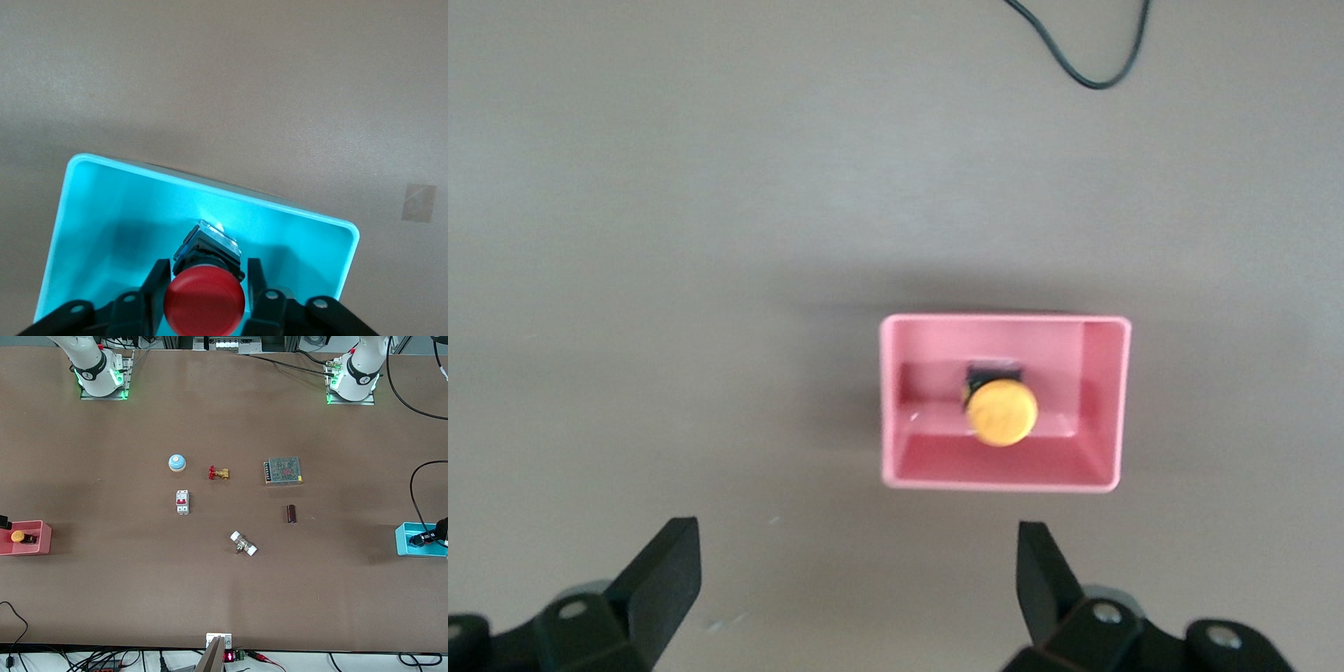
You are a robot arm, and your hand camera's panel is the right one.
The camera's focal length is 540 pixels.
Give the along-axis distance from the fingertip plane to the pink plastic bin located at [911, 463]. Roughly 20 cm.
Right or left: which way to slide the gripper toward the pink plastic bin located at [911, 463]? My answer: right.
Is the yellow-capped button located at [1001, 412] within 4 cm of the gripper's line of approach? No
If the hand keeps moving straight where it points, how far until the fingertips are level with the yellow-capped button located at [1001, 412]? Approx. 15 cm.
